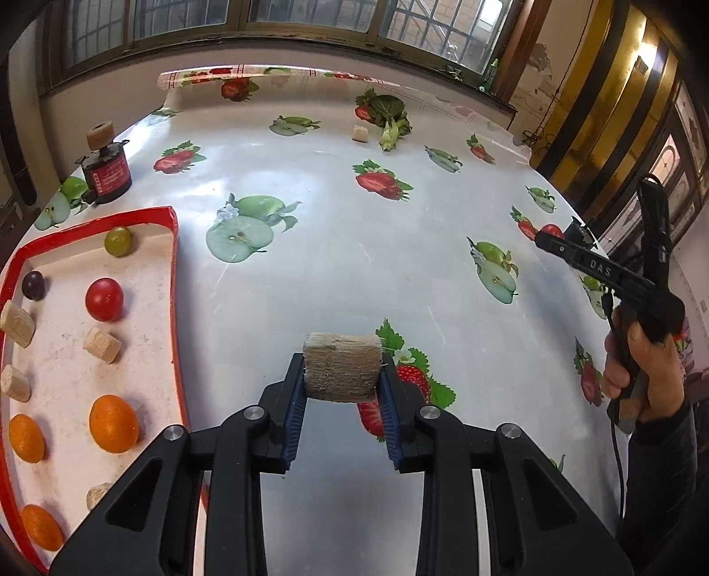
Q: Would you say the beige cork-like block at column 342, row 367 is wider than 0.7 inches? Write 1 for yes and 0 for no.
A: 1
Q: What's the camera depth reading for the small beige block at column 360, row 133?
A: 14.8 inches
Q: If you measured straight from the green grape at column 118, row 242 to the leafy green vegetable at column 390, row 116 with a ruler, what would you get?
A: 18.1 inches
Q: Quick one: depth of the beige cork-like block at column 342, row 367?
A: 4.1 inches
